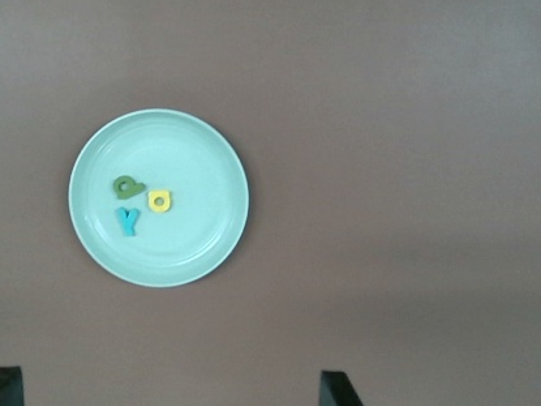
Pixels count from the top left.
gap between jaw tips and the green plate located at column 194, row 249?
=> Close to 17 in.
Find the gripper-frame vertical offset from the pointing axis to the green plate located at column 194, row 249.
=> Shift 2 in down.
